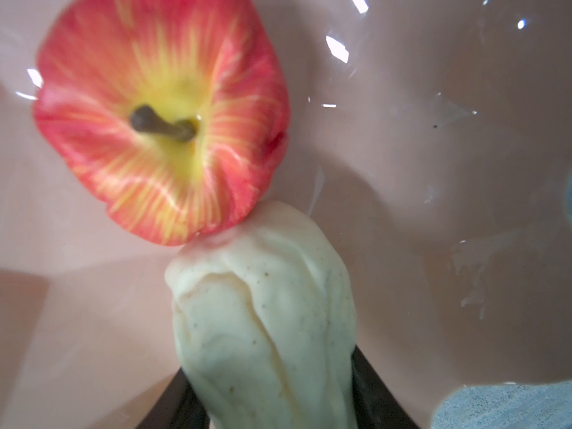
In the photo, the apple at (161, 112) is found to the left of the gripper.
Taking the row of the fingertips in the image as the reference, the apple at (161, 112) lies above it.
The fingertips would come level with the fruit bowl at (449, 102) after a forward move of 3.5 centimeters.
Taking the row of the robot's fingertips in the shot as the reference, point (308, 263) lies above it.
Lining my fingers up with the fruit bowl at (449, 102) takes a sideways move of 6.6 centimeters right.
